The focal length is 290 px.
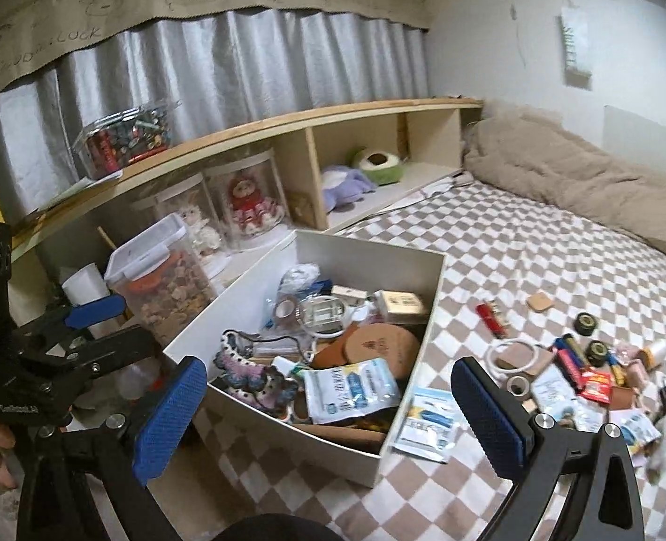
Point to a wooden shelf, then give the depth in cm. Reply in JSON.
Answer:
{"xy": [281, 122], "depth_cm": 51.0}

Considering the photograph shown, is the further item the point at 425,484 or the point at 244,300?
the point at 244,300

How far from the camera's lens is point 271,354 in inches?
14.34

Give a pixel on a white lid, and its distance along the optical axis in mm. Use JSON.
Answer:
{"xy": [148, 244], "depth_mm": 339}

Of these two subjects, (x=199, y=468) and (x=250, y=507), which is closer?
(x=250, y=507)

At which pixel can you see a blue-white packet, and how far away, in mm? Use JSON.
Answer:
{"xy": [426, 418], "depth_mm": 304}

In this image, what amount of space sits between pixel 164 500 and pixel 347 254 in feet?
1.640

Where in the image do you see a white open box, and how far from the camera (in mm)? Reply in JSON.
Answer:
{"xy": [403, 310], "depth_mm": 404}

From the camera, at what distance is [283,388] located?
0.304 metres

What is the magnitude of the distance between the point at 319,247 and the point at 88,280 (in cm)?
44.0

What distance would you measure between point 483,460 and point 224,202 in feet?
2.159

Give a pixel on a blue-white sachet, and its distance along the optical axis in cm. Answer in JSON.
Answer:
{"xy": [351, 390], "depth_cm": 29.1}

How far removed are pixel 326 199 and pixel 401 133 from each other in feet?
1.996

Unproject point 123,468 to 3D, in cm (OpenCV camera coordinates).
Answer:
(-5.2, 4.9, 4.5)

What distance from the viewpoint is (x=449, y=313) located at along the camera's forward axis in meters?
0.468

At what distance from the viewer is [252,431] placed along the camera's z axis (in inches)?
11.84

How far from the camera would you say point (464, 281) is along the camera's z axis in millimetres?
535

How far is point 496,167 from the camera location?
2.869 ft

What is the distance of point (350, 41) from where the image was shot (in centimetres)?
84.3

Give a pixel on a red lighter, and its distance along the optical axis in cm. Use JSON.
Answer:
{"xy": [490, 317], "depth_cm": 44.4}

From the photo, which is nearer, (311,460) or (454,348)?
(311,460)

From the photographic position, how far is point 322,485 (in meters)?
0.256

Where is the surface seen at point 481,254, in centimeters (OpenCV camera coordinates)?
(34.1, -3.9, 60.4)
